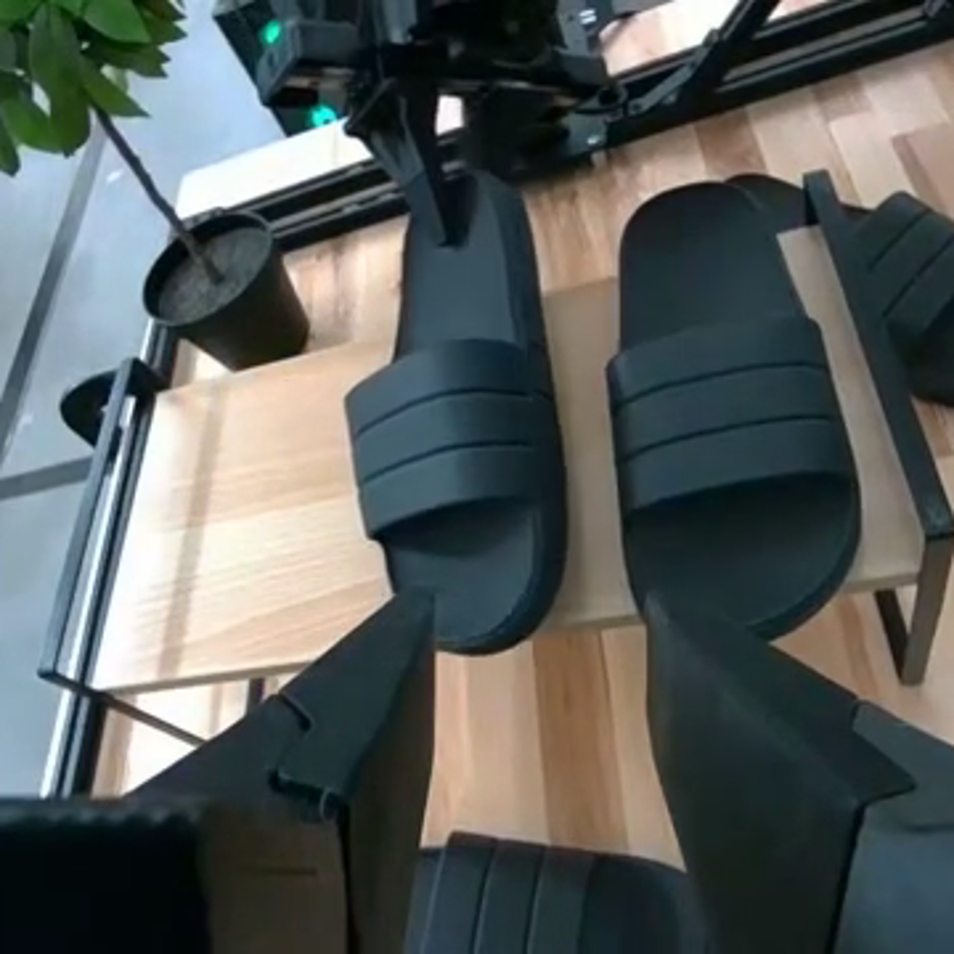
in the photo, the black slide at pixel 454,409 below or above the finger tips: above
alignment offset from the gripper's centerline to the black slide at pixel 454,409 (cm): left by 1.9, then down by 3.5
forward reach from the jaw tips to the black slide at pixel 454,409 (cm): 24.1
